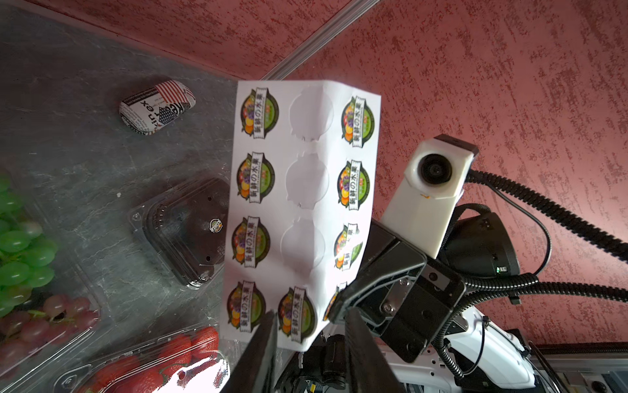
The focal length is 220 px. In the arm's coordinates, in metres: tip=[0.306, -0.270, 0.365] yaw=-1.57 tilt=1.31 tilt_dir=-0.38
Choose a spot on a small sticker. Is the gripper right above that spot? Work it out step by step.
Small sticker: at (354, 184)
Spot straight below the gripper: (305, 320)
Error right in the image ≈ -0.010 m (measured parallel to the ground, though from here the point appears right of the landing spot)
Error up in the image ≈ 0.047 m
Image right, in the arm's axes = (cos(yaw), sin(yaw)) = (cos(-1.57), sin(-1.57)) = (0.001, -1.000)
Image up, in the arm's axes = (-sin(yaw), cos(yaw)) = (1.000, 0.001)
Move = error right × image right + error up × image up = -0.010 × (0.001, -1.000) + 0.047 × (1.000, 0.001) = (0.047, 0.010) m
Goal = tip + move = (0.306, -0.270) + (0.047, 0.010) = (0.353, -0.260) m
Distance to move = √(0.047² + 0.010²) = 0.048 m
Lined up (within 0.02 m)? 0.048 ≥ 0.02, so no
